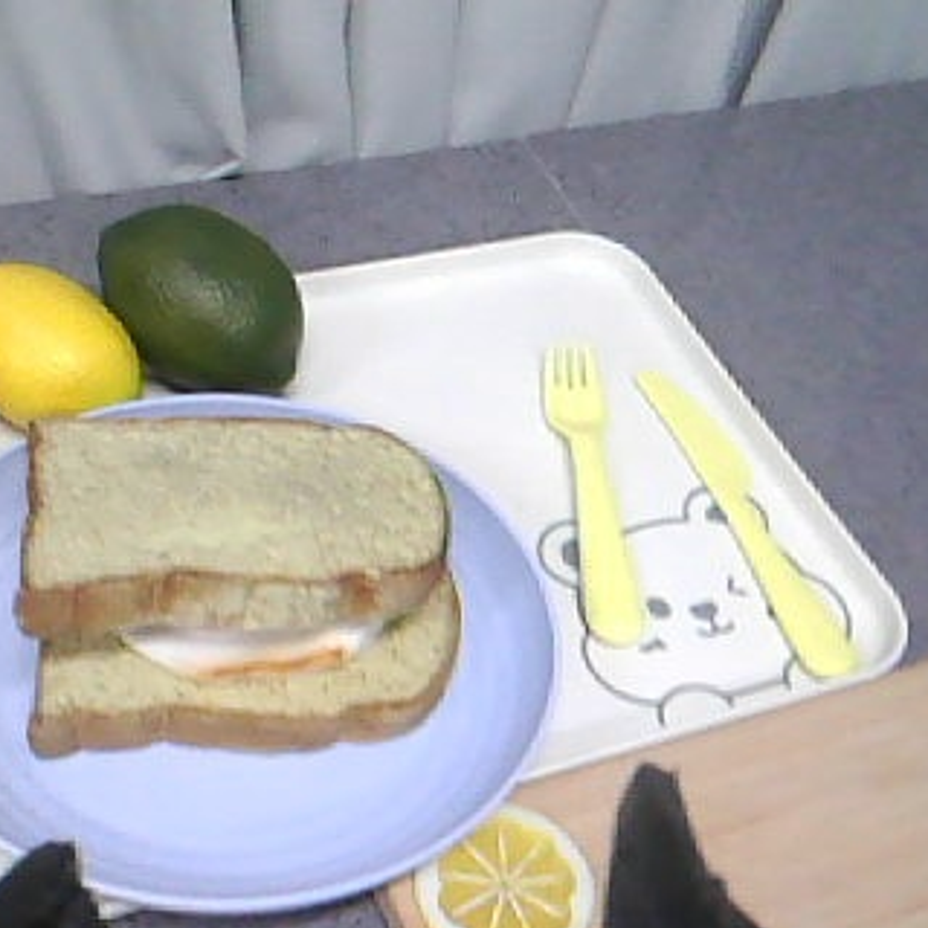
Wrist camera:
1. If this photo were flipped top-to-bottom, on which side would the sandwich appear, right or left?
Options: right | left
left
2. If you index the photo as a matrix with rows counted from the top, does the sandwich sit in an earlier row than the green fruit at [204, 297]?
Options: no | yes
no
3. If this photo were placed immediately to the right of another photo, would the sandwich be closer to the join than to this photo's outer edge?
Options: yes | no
yes
